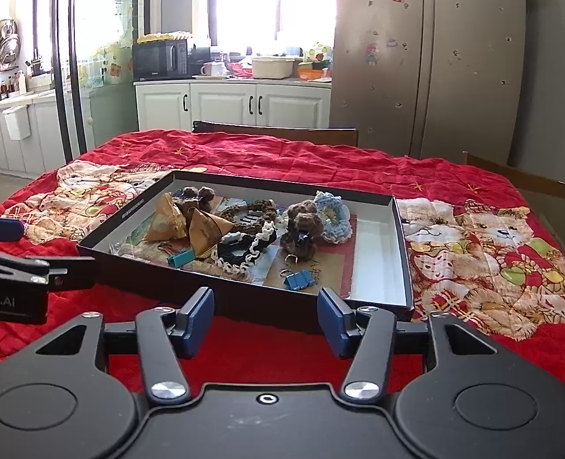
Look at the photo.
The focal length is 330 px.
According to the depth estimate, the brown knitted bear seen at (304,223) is thirteen inches from the camera.
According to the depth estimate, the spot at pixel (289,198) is seventeen inches from the camera.
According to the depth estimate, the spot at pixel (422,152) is fifty-five inches from the camera.
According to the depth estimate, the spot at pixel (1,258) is four inches from the camera.
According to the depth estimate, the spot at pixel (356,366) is three inches from the camera.
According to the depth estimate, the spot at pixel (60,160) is eighty-six inches from the camera.
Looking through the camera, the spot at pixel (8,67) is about ninety-three inches away.
